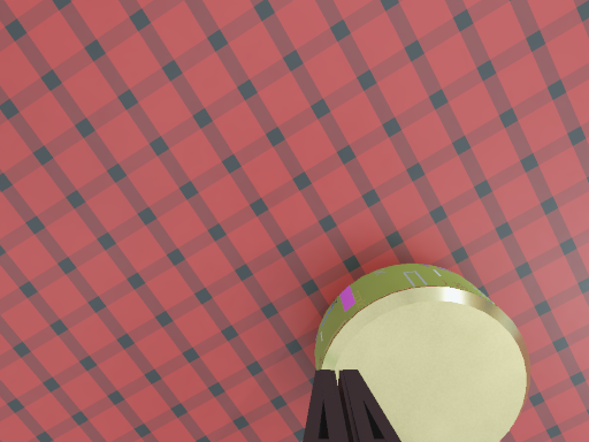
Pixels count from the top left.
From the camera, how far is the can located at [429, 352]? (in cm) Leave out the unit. 15.8
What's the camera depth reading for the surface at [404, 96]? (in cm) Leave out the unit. 17.0
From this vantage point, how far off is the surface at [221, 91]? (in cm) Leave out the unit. 16.8
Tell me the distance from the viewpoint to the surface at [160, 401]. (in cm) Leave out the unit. 20.0
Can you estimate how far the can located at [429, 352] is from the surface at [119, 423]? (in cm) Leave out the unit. 15.3
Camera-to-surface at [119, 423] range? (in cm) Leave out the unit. 20.3
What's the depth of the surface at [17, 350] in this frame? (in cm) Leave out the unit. 19.3
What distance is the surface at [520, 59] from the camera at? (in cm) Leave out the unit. 16.7
